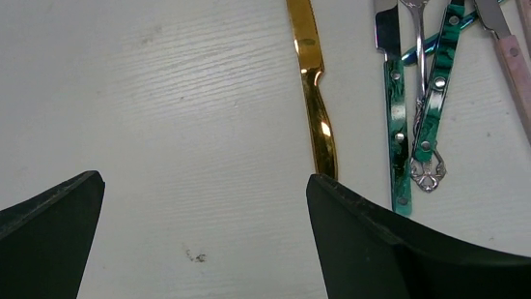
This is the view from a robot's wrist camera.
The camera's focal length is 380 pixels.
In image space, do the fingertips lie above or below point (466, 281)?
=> above
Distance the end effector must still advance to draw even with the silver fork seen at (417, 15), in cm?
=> about 16.6 centimetres
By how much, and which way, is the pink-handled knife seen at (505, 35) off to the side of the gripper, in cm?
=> right 20.8 centimetres
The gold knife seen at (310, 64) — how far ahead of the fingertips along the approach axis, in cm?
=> about 14.8 centimetres
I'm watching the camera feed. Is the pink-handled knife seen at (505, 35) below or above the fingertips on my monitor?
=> above
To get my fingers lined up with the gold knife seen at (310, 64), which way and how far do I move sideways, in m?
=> right 0.076 metres
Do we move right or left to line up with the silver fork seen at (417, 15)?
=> right
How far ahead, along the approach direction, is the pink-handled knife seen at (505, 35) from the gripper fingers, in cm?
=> about 14.3 centimetres
